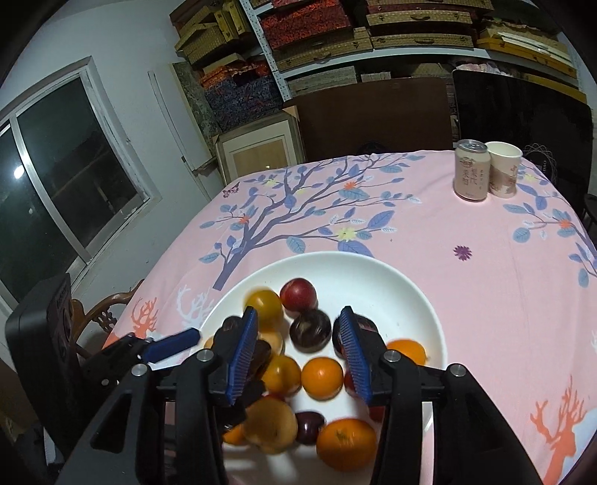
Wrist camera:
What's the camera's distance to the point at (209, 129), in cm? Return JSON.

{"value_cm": 140.4}

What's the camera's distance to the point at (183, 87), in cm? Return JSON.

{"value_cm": 110.9}

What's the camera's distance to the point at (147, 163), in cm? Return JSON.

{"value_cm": 107.7}

